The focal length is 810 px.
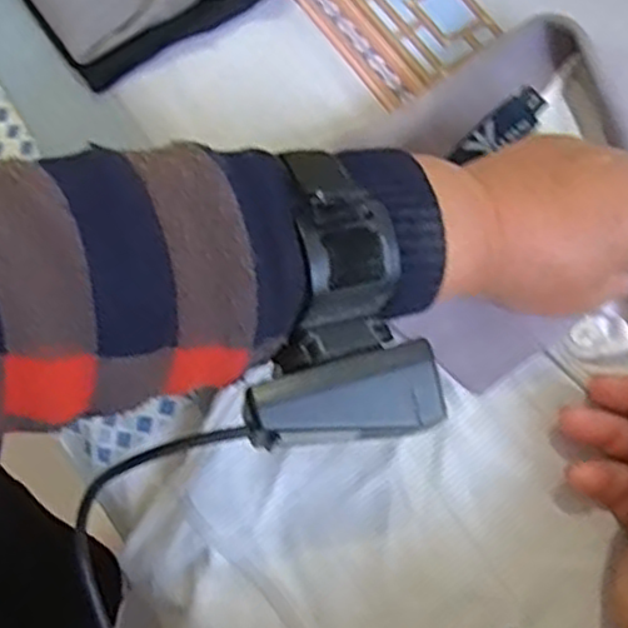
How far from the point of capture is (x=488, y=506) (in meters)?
0.36

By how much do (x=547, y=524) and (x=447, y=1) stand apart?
0.27m

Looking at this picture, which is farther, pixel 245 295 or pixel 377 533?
pixel 377 533

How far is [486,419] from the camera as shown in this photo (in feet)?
1.21

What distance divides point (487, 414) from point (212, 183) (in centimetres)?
18.2

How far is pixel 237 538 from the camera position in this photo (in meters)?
0.36

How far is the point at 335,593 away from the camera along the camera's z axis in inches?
13.84

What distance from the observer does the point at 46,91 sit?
0.42 meters

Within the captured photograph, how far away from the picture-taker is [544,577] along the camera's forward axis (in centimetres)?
35.3

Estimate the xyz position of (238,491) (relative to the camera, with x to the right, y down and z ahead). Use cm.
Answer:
(-3.5, 7.8, 36.1)

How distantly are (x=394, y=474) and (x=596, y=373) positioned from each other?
10.3 centimetres

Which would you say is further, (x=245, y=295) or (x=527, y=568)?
(x=527, y=568)

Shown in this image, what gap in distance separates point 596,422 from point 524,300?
0.07 metres

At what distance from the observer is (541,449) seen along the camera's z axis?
1.221 feet

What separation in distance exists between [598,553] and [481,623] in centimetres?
6.3

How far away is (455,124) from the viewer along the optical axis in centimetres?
39.5

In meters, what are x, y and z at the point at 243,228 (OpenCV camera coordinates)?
(-0.023, -0.027, 0.253)

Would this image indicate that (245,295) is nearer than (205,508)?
Yes

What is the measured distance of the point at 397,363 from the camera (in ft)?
0.96

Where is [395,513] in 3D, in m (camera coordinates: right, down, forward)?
(0.034, 0.086, 0.355)

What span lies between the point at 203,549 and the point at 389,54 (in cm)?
26.6
